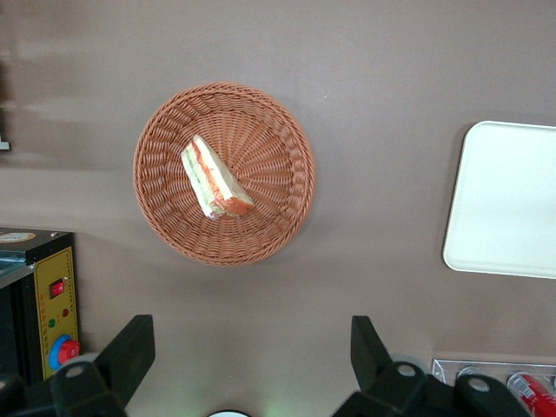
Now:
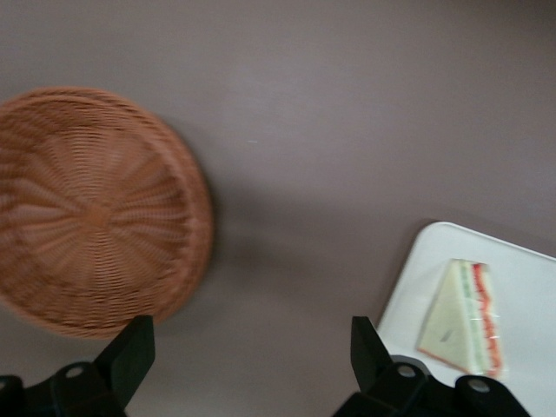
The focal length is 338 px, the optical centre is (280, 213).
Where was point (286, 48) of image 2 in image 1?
[337, 20]
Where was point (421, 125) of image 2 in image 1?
[450, 51]
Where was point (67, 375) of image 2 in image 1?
on the gripper
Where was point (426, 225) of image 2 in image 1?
[470, 127]
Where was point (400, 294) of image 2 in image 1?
[463, 187]
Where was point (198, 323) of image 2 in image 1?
[311, 245]
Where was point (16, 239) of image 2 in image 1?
[172, 207]
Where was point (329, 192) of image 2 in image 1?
[391, 120]
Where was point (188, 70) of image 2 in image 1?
[270, 55]
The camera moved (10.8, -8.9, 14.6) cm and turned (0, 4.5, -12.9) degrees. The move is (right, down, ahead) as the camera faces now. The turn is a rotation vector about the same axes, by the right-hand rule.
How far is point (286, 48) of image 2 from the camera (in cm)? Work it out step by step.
Same point in image 1: (337, 20)
Lens distortion: small
Without the rotation = (337, 20) rotated by (0, -4.5, 12.9) degrees = (351, 37)
Shift in x = 351 - 286 = 65 px
Pixels from centre = 351 - 280 = 71 px
Depth = (focal length × move right - pixels from centre × move ahead) / shift = (338 × 10.8 - 71 × 14.6) / 65 = (3650.4 - 1036.6) / 65 = 2613.8 / 65 = 40.2 cm
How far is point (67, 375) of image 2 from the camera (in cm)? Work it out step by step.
Same point in image 1: it moves with the camera, so can't triangulate
Estimated depth ≈ 10.2 cm
